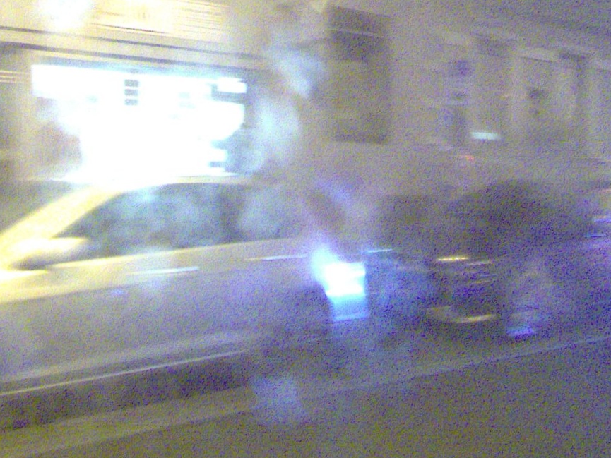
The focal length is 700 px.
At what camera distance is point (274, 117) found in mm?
10454

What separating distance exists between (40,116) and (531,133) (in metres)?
10.0

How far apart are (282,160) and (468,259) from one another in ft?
15.1

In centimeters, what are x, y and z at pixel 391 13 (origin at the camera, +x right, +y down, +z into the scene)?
(145, -353, 1188)

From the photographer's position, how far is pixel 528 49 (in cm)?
1439

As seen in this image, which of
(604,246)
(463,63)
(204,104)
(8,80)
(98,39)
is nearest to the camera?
(604,246)

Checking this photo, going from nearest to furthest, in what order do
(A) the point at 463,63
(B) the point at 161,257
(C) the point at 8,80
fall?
(B) the point at 161,257
(C) the point at 8,80
(A) the point at 463,63

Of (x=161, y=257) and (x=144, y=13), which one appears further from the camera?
(x=144, y=13)

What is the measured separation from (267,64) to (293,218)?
18.8 ft

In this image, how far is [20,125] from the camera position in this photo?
8243 mm

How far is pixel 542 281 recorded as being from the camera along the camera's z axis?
688 cm

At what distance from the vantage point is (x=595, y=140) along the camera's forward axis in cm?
1614

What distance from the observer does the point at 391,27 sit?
11.9 meters

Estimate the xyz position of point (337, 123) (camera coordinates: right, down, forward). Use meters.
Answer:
(0.52, -1.73, 11.88)

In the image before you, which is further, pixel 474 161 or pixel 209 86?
pixel 474 161

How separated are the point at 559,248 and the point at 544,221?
0.86 ft

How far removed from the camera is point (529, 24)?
14448mm

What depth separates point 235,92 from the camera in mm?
10901

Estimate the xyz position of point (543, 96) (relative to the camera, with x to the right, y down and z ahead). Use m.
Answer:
(4.78, -2.64, 14.87)

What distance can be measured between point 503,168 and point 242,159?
6058mm

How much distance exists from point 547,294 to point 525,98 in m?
8.48

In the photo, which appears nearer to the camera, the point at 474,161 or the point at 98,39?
the point at 98,39

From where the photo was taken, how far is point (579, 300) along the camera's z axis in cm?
734
